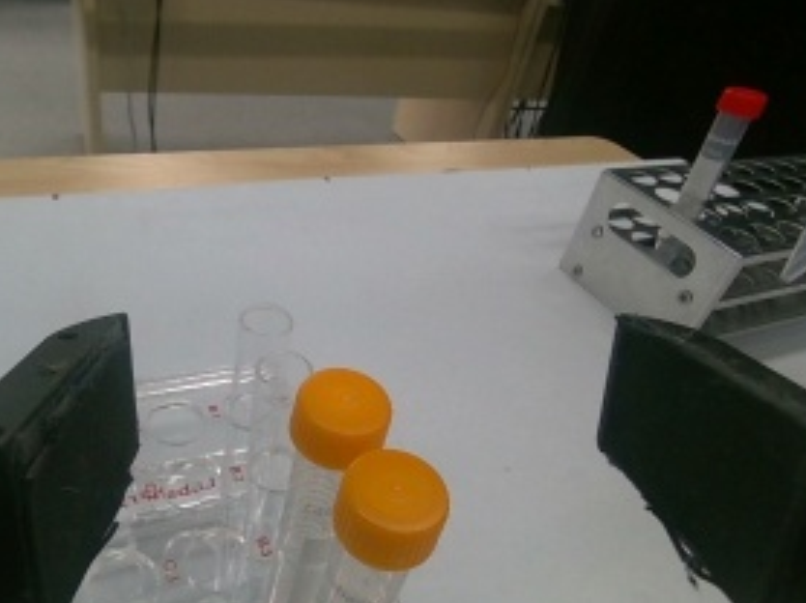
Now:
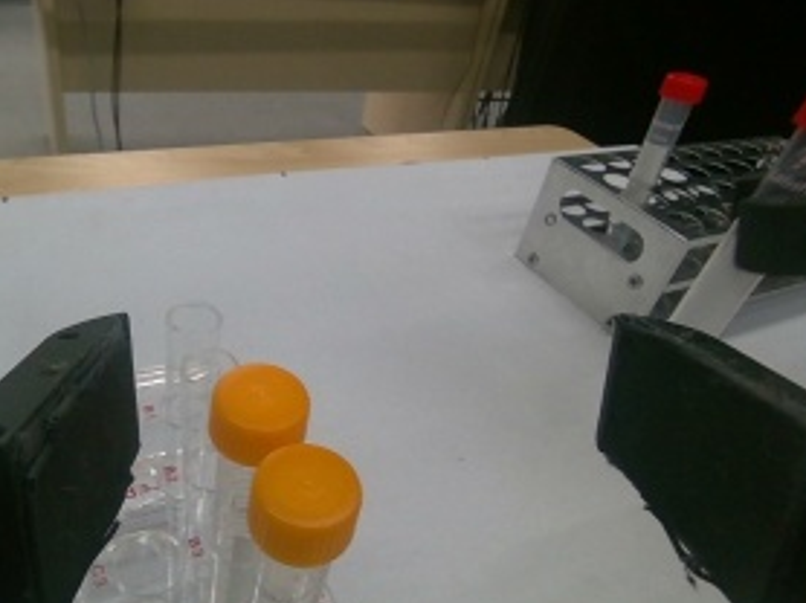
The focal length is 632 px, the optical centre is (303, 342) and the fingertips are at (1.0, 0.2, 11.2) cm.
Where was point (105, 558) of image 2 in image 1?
[175, 552]
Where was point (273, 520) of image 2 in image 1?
[364, 522]
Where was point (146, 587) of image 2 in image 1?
[207, 583]
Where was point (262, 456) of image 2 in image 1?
[349, 459]
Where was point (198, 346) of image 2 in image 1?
[269, 348]
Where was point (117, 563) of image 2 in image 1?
[187, 558]
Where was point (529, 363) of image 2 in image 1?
[575, 376]
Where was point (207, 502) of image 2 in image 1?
[270, 503]
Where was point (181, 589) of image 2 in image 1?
[246, 587]
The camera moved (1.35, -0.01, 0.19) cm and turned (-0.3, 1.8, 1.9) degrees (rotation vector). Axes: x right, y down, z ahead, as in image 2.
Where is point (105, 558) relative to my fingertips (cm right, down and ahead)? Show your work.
Match in image 1: (175, 552)
Lens distortion: small
Without the rotation = (175, 552) rotated by (0.3, -1.8, -1.9) degrees = (161, 554)
Shift in x = 161 − 105 = 56 px
Pixels from centre = 161 − 303 = -142 px
Depth = (focal length × move right − pixels from centre × move ahead) ÷ shift = (632 × 1.35 − (-142) × 0.19) ÷ 56 = (853.2 − (-26.98)) ÷ 56 = 880.18 ÷ 56 = 15.7 cm
Right of the camera = (x − centre x) × depth ÷ focal length = (105 − 303) × 15.7 ÷ 632 = -4.9 cm
Down from the camera = (y − centre y) × depth ÷ focal length = (558 − 342) × 15.7 ÷ 632 = 5.4 cm
From the fingertips = (right, down, depth) − fingertips = (-4.9, 5.4, 15.7) − (1.0, 0.2, 11.2) = (-5.9, 5.2, 4.5) cm
Would the fingertips close on that exact spot? no
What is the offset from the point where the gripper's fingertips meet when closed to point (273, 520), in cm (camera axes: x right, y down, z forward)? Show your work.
Match in image 1: (364, 522)
Lens distortion: small
Without the rotation = (364, 522) rotated by (0.3, -1.8, -1.9) degrees = (350, 516)
Shift in x = 350 − 273 = 77 px
Pixels from centre = 350 − 303 = 47 px
Depth = (focal length × move right − pixels from centre × move ahead) ÷ shift = (632 × 1.35 − 47 × 0.19) ÷ 77 = (853.2 − 8.93) ÷ 77 = 844.27 ÷ 77 = 11.0 cm
Right of the camera = (x − centre x) × depth ÷ focal length = (273 − 303) × 11.0 ÷ 632 = -0.5 cm
Down from the camera = (y − centre y) × depth ÷ focal length = (520 − 342) × 11.0 ÷ 632 = 3.1 cm
From the fingertips = (right, down, depth) − fingertips = (-0.5, 3.1, 11.0) − (1.0, 0.2, 11.2) = (-1.5, 2.9, -0.2) cm
Would the fingertips close on that exact spot? no
